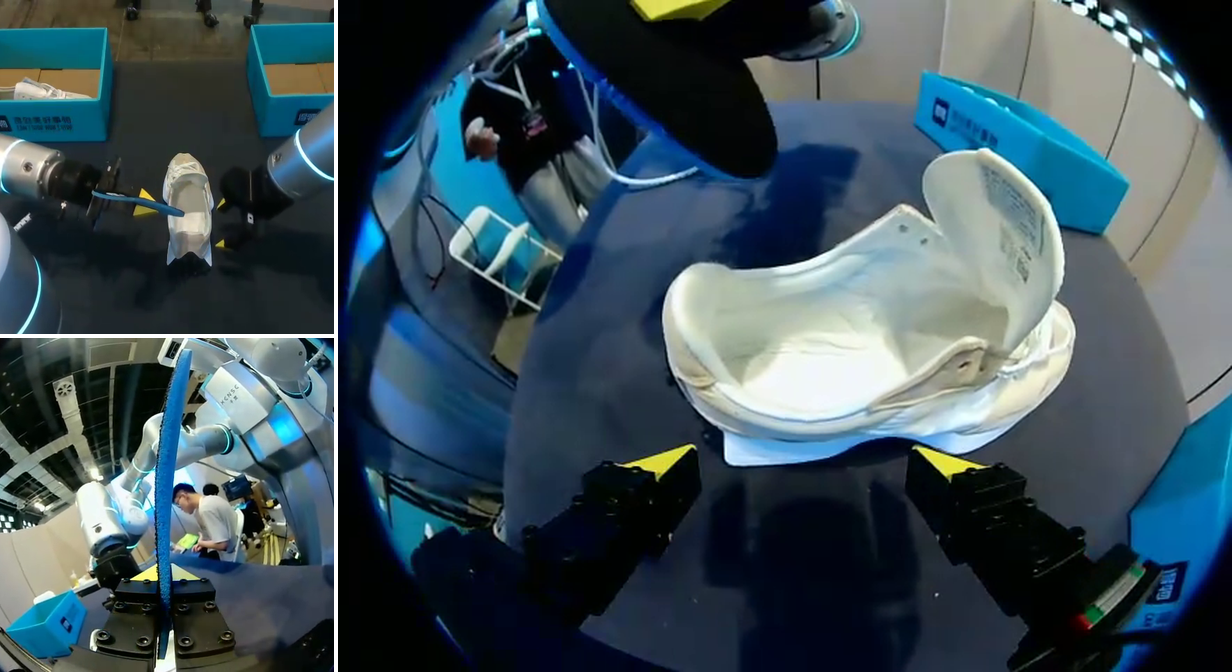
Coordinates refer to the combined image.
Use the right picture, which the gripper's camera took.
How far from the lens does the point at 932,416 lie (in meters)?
0.13

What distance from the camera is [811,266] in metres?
0.15

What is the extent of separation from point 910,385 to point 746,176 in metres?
0.09

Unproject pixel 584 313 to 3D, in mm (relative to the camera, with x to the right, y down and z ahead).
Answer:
(-239, -34, 252)

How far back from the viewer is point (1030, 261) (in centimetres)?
8.1

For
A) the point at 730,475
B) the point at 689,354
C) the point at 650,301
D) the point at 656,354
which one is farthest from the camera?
the point at 650,301

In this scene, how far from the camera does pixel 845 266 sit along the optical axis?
14.6 centimetres

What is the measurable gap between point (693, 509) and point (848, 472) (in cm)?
10.8

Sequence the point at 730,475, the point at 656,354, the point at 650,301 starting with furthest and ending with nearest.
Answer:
the point at 650,301
the point at 656,354
the point at 730,475

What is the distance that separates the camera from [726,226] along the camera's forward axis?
0.30 metres

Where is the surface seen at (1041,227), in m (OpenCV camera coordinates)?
(0.073, -0.036, 0.064)

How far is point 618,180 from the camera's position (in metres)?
0.40

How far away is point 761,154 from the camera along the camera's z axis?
92 mm

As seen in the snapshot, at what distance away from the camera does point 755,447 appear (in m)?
0.17

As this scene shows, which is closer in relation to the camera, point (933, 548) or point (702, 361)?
point (702, 361)

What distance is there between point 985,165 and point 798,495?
0.20 m

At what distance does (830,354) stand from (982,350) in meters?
0.11

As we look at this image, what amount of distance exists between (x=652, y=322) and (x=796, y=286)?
16.3 cm

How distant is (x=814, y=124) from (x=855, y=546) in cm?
66.2

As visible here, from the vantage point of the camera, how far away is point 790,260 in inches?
10.66

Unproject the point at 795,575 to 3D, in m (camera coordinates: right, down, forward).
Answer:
(-0.006, 0.146, 0.144)

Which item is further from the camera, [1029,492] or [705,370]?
[1029,492]

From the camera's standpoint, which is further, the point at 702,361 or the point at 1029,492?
the point at 1029,492
